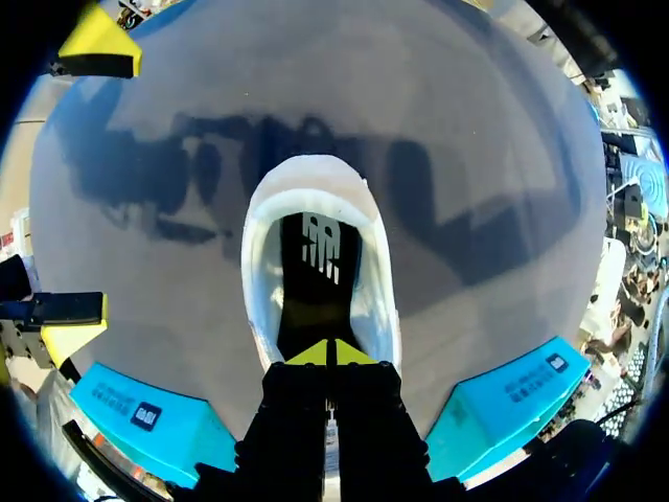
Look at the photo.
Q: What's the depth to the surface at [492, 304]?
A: Roughly 23.9 cm.
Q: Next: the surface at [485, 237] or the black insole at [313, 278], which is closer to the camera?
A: Should be the black insole at [313, 278].
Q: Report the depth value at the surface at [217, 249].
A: Estimated at 19.4 cm.
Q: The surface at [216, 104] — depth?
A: Estimated at 15.4 cm.
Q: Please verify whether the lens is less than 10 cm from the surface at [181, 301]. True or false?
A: false
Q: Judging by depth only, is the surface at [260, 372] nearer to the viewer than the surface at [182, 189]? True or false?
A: false
